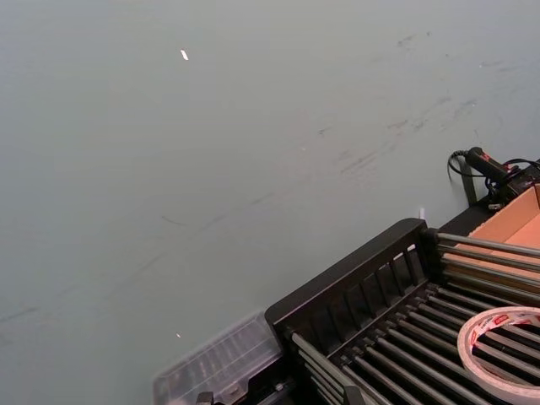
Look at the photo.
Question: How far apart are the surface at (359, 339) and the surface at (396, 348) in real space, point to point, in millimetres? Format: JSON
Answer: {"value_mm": 46}

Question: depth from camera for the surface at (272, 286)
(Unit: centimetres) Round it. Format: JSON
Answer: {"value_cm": 47}

